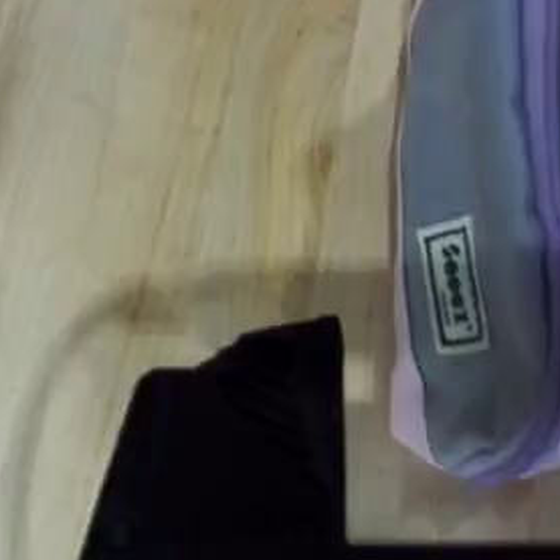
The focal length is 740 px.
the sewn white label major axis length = 0.04 m
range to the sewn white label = 0.22 m
